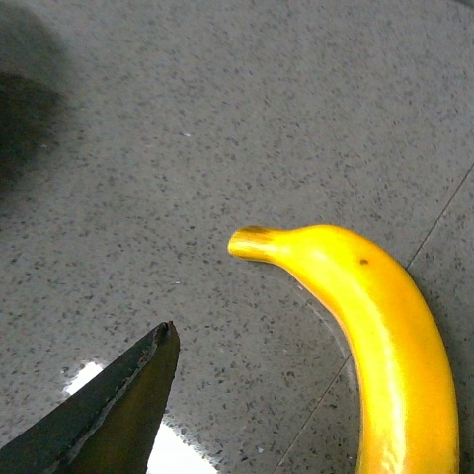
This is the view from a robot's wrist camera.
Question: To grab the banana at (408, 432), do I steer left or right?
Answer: Right

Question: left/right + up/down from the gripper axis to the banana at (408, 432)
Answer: Right: 1.3 in, down: 2.3 in

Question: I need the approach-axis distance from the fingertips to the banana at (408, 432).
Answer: 0.4 in

